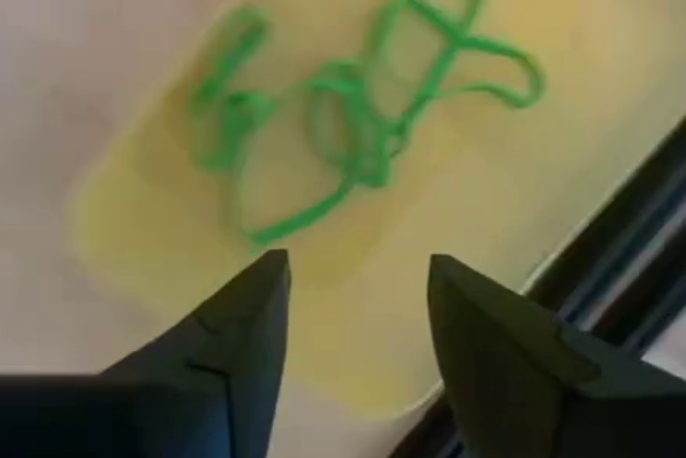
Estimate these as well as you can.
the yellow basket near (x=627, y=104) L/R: right
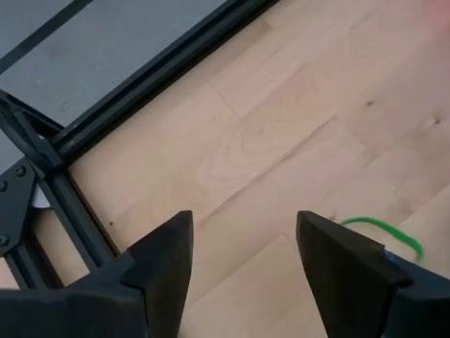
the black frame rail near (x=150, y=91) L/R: left
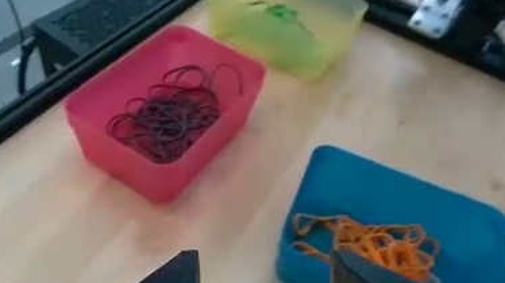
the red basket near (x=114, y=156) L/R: left
